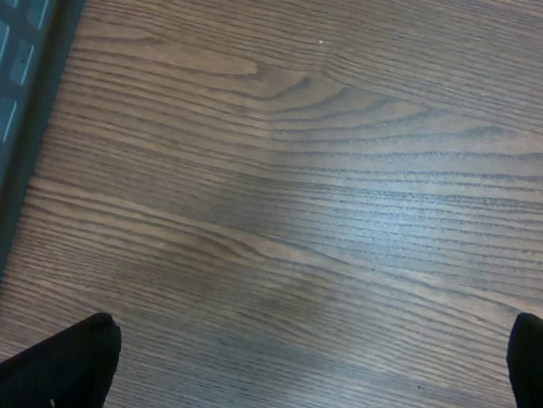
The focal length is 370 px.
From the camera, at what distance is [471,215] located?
25.1 cm

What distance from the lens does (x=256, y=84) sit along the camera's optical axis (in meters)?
0.273

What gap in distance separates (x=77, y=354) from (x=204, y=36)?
9.90 inches

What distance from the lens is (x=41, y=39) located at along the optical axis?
24.4 cm

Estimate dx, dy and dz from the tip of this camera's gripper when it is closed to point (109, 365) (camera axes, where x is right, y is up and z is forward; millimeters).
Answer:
(-49, -6, 1)

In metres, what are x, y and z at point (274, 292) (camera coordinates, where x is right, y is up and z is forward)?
(0.002, -0.063, 0.260)

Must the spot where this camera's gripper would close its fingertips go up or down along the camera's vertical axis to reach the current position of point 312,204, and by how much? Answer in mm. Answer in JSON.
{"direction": "up", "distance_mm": 34}

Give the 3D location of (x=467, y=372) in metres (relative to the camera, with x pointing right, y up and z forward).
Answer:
(0.137, -0.118, 0.243)

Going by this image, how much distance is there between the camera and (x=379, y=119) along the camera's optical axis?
263 millimetres

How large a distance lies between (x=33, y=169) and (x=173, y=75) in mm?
122

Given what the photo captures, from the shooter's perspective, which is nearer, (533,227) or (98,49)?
(533,227)

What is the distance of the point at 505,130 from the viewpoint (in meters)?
0.254

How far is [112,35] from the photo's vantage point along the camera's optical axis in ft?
0.937

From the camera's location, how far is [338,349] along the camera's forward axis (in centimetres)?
25.3

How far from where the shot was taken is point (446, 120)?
25.8 cm

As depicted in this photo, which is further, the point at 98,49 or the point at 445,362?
the point at 98,49

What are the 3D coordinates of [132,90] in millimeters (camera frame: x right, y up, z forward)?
(-101, 84, 281)

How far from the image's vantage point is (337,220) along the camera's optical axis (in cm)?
26.0

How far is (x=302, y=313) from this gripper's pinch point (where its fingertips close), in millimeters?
168

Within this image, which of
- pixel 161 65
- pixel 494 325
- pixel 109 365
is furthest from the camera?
pixel 161 65

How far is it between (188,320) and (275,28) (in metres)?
0.221

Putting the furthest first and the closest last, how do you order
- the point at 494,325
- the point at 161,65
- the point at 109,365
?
the point at 161,65 > the point at 494,325 > the point at 109,365

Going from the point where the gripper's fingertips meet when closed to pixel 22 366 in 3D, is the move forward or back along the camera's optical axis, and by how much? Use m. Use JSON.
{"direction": "back", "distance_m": 0.024}

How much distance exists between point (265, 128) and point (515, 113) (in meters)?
0.185

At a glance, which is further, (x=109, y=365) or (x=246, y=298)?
(x=246, y=298)

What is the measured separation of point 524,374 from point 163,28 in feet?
0.983

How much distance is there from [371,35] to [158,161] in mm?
182
